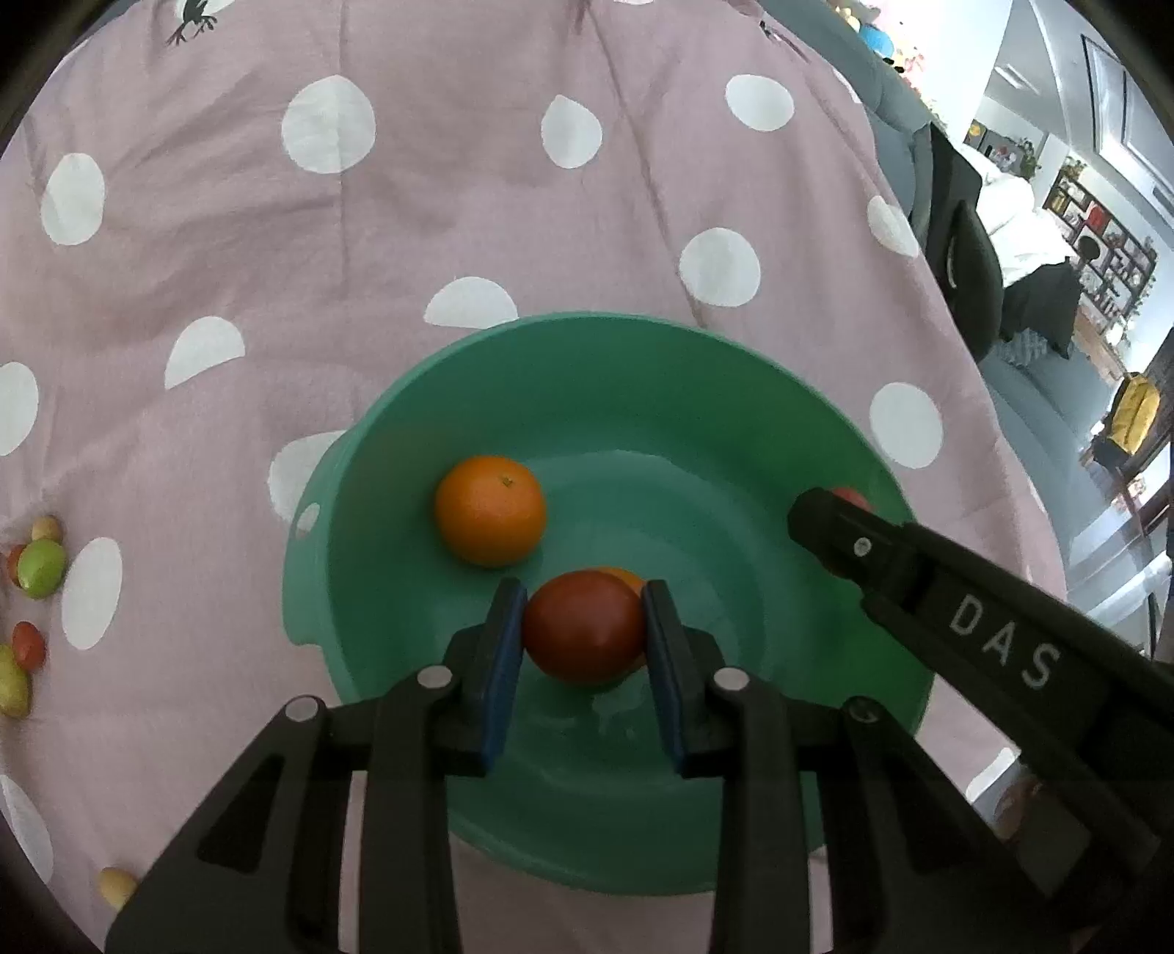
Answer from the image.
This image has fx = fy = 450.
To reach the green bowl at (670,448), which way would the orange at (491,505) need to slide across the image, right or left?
right

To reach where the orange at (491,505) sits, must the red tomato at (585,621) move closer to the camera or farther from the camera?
farther

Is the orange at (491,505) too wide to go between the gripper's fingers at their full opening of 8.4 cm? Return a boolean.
false

